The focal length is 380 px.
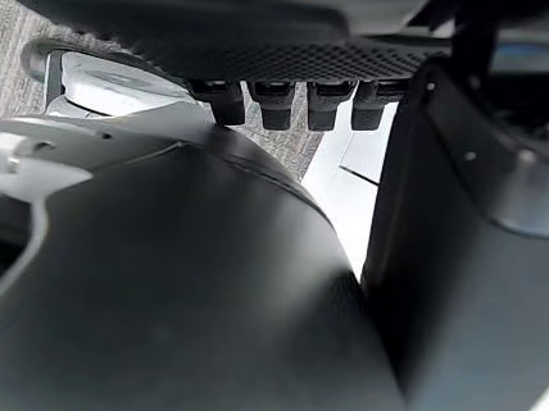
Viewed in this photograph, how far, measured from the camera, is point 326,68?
0.264 feet

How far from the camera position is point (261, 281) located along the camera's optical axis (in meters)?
0.06

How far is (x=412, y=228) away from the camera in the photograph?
57 millimetres

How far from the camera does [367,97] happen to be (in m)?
0.12

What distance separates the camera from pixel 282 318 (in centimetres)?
5.7

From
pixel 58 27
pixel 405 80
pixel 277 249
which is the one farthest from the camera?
pixel 58 27

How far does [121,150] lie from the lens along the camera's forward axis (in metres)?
0.08

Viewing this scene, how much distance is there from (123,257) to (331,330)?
33 millimetres

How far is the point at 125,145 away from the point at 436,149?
67 millimetres

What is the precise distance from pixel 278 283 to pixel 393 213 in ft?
0.07

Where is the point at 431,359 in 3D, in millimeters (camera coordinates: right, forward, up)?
(23, 55, -23)

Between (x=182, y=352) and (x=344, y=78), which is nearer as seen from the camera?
(x=182, y=352)

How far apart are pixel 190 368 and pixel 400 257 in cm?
3.5

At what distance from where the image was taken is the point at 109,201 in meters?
0.07

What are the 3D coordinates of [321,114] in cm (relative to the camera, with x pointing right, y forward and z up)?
(1.9, 14.9, 3.6)

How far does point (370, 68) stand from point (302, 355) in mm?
58

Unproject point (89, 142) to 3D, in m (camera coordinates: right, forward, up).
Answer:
(-0.039, 0.083, 0.013)

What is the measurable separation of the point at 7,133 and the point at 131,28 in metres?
0.04

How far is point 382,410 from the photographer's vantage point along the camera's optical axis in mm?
53

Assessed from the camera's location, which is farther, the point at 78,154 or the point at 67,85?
the point at 67,85

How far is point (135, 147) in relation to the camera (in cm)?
8.8

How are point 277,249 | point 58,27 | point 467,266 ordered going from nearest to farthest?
point 467,266 → point 277,249 → point 58,27

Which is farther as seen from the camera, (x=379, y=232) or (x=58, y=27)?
(x=58, y=27)
